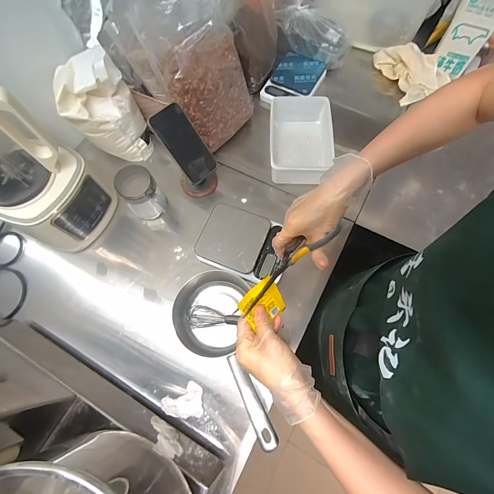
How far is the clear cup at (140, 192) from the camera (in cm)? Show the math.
Edges: (123, 167), (159, 217)
Physical size ≈ 14.3 cm
Apparent size = √((159 − 123)² + (217 − 167)²) = 62 px
Focal length ≈ 280 px
Distance from the camera = focal length × physical size ÷ apparent size = 280 × 14.3 ÷ 62 = 64.6 cm
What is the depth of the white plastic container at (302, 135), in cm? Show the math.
Edges: (302, 96), (302, 184)
Physical size ≈ 22.3 cm
Apparent size = 184 − 96 = 88 px
Distance from the camera = focal length × physical size ÷ apparent size = 280 × 22.3 ÷ 88 = 71.0 cm
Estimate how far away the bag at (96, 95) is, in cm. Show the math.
Edges: (78, 53), (140, 162)
Physical size ≈ 29.5 cm
Apparent size = √((140 − 78)² + (162 − 53)²) = 125 px
Distance from the camera = focal length × physical size ÷ apparent size = 280 × 29.5 ÷ 125 = 66.1 cm
